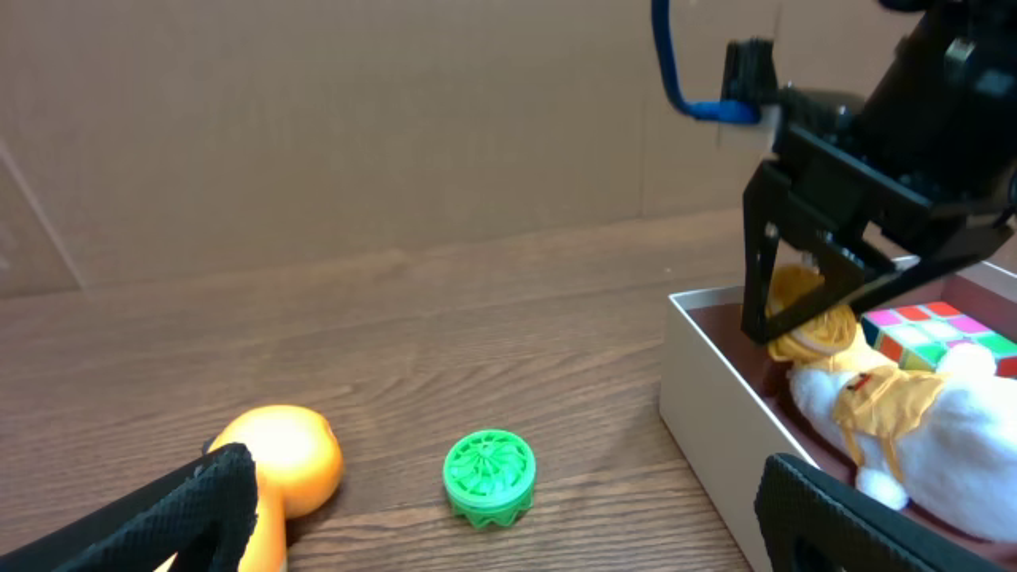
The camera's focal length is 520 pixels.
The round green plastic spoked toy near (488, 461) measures five centimetres across.
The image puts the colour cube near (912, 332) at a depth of thirty centimetres.
